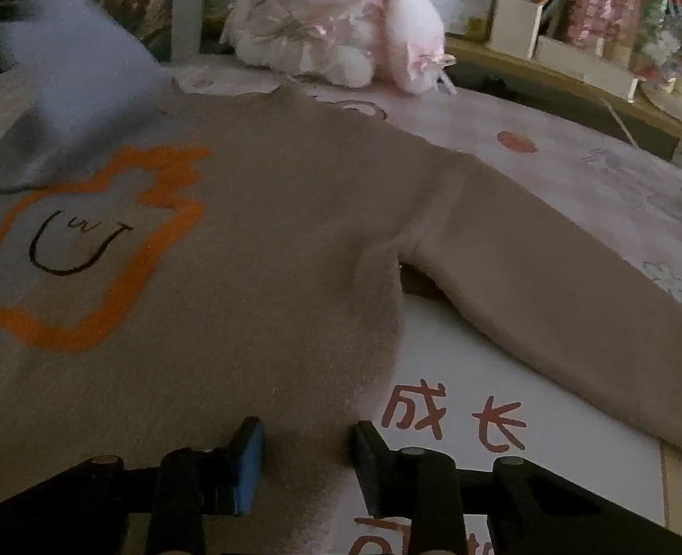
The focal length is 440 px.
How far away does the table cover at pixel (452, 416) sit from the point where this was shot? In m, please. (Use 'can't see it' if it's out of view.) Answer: 0.175 m
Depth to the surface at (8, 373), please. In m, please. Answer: 0.161 m
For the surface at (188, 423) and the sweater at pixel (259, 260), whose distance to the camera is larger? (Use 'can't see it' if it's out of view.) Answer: the sweater at pixel (259, 260)
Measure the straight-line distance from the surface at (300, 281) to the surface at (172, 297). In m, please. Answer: 0.061 m
